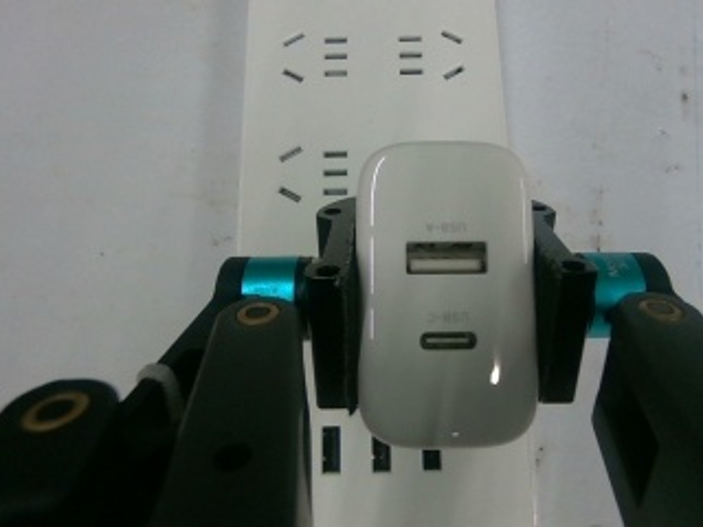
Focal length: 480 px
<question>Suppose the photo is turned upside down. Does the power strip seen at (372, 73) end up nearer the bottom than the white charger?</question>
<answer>Yes.</answer>
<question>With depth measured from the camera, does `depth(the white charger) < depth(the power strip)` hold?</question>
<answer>Yes.</answer>
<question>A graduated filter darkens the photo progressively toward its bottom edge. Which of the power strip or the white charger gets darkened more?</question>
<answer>The white charger.</answer>
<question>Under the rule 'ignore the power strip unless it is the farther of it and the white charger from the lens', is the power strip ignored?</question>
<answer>No.</answer>
